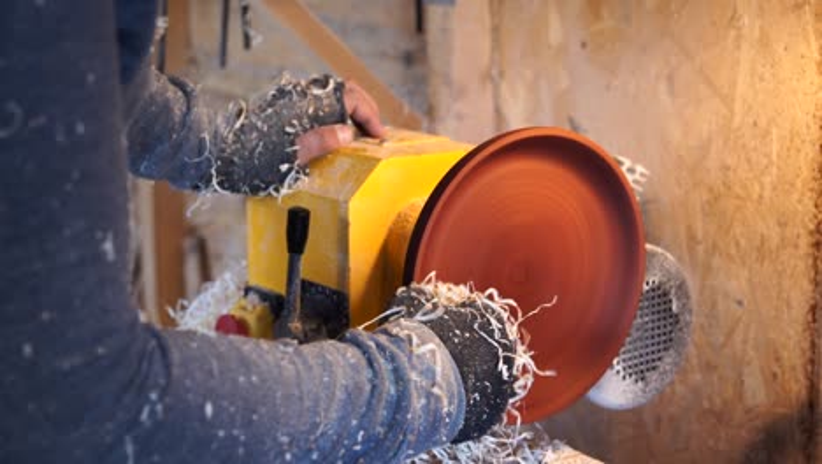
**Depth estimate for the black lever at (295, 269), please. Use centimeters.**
150 cm

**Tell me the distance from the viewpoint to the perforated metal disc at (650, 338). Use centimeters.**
166 cm

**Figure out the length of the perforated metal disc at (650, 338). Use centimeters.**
18 cm

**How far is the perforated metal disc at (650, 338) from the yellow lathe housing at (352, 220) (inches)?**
16 in

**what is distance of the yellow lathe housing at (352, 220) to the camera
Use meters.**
1.51 m

